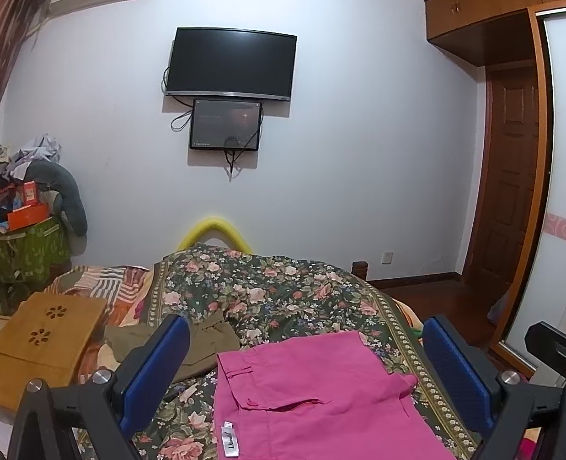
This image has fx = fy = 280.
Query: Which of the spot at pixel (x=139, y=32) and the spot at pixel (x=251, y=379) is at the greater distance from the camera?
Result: Of the spot at pixel (x=139, y=32) and the spot at pixel (x=251, y=379), the more distant from the viewpoint is the spot at pixel (x=139, y=32).
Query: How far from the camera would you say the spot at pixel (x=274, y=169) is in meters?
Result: The spot at pixel (x=274, y=169) lies at roughly 1.66 metres from the camera.
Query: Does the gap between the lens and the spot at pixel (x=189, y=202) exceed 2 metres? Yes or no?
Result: no
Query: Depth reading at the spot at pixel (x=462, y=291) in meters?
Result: The depth of the spot at pixel (x=462, y=291) is 2.01 metres.
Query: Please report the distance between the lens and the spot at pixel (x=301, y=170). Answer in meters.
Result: The spot at pixel (x=301, y=170) is at a depth of 1.71 metres.
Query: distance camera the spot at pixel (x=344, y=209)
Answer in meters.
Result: The distance between the lens and the spot at pixel (x=344, y=209) is 1.84 metres.
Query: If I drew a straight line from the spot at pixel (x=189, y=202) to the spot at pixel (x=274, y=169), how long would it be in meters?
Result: Taking depth into account, the spot at pixel (x=189, y=202) and the spot at pixel (x=274, y=169) are 0.54 metres apart.
